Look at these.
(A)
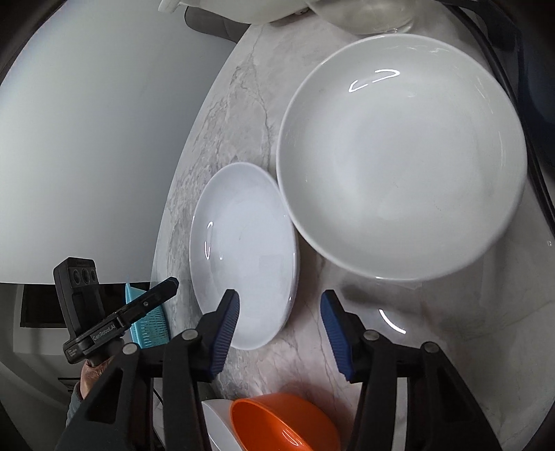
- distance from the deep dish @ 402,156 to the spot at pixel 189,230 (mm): 328
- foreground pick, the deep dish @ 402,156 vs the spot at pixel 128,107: deep dish @ 402,156
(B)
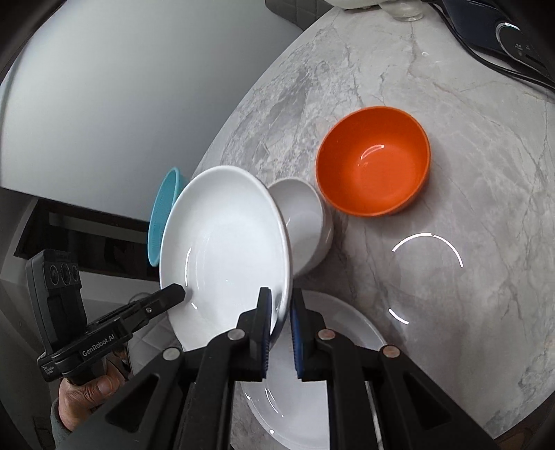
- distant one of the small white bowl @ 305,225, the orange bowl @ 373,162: small white bowl
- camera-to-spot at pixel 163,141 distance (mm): 826
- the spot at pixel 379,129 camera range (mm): 183
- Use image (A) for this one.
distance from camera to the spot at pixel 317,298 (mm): 159
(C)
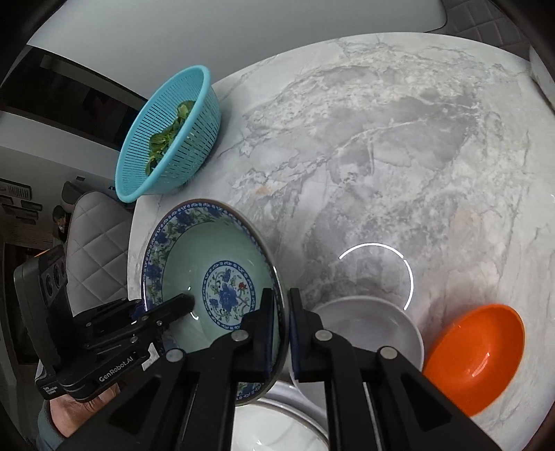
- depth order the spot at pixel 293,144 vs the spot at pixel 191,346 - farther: spot at pixel 293,144
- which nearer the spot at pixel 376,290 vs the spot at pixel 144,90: spot at pixel 376,290
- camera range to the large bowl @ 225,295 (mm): 164
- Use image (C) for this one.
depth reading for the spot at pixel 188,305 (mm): 170
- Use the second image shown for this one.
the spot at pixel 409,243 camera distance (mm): 171
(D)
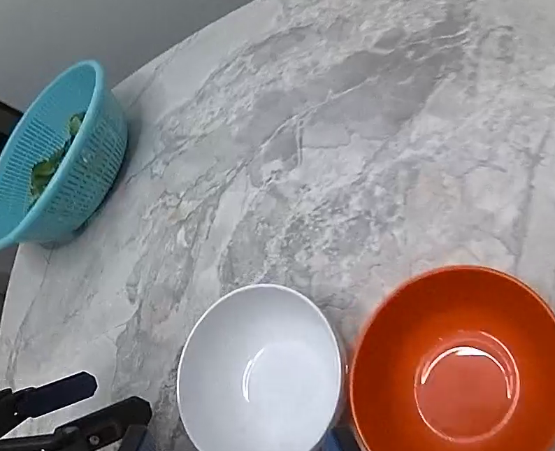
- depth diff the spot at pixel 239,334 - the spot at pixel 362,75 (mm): -79
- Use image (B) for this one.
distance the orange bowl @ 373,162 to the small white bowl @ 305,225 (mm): 110
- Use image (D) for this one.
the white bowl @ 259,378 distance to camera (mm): 279
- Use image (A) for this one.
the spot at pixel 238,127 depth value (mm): 245
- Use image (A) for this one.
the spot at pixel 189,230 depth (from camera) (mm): 341
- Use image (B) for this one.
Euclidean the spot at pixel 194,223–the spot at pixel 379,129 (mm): 209
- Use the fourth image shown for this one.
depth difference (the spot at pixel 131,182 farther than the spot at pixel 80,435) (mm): 289
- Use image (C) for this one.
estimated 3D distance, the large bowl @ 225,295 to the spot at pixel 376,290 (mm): 135
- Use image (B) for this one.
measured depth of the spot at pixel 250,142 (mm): 395
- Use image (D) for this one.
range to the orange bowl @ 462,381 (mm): 208
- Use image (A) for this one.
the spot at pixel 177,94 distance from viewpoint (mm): 573
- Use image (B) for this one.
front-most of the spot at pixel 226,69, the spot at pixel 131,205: spot at pixel 226,69
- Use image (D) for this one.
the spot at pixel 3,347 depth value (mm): 490
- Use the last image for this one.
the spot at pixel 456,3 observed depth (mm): 334
